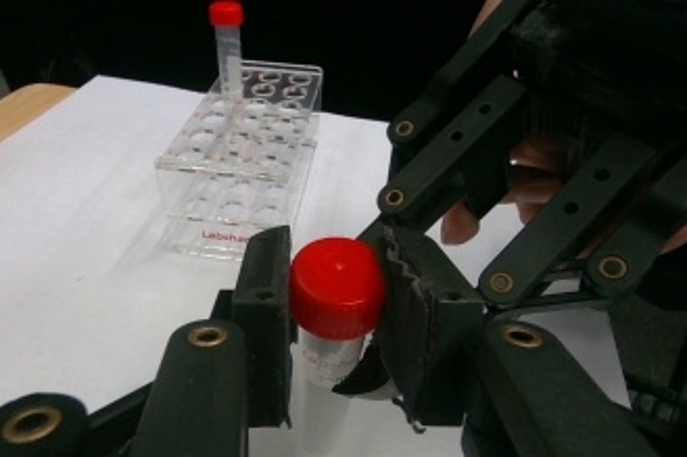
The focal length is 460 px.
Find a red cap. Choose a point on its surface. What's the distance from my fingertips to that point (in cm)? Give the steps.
Where the fingertips would meet: pixel (333, 281), depth ≈ 11.4 cm
Red cap: pixel (335, 268), depth ≈ 9.0 cm
Ahead = object depth − fingertip depth = 9.0 − 11.4 = -2.4 cm
Right of the fingertips ≈ -0.2 cm
Down from the fingertips ≈ -0.4 cm
Straight-line distance = √(ahead² + right² + down²) = √((-2.4)² + (-0.2)² + (-0.4)²) = 2.4 cm
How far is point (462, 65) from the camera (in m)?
0.131
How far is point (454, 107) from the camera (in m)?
0.135
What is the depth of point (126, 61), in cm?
125.9
